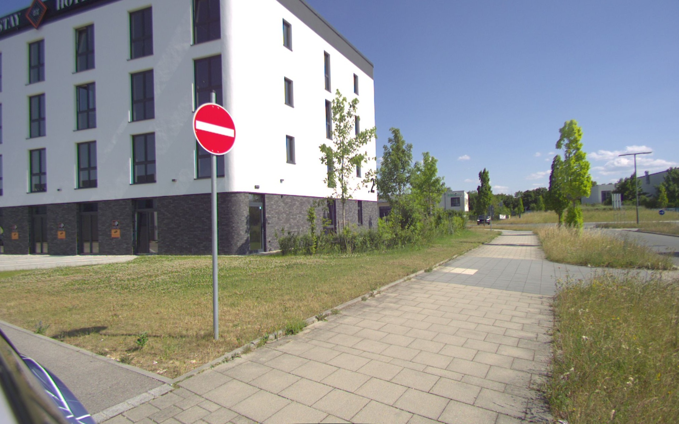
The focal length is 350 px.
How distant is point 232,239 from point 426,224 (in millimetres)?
9663

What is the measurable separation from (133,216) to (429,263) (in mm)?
15528

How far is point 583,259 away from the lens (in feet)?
36.1

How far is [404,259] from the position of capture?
1165 centimetres

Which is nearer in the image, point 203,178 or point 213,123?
point 213,123

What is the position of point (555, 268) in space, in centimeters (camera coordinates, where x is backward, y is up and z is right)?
(-1000, -157, 625)

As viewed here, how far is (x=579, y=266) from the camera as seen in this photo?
10273 millimetres

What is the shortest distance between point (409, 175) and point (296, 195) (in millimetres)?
6596

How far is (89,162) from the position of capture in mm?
19577

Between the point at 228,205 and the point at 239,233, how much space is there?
1341 millimetres

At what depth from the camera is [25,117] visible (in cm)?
2113

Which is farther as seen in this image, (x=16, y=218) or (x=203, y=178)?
(x=16, y=218)

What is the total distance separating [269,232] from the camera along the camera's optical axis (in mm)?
17861

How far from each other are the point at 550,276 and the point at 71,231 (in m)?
22.9

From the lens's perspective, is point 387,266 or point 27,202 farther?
point 27,202

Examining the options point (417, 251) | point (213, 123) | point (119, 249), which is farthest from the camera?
point (119, 249)

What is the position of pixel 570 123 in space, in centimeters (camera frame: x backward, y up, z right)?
(-1726, 415, 1156)

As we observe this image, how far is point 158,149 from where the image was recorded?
17.7 meters

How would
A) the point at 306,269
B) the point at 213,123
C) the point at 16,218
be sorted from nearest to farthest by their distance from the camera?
the point at 213,123
the point at 306,269
the point at 16,218

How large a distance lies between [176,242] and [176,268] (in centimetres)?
599

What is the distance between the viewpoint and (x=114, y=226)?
1860cm

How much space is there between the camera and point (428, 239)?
17.7 metres

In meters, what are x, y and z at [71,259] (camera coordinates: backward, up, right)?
(-18.61, -2.47, -13.85)
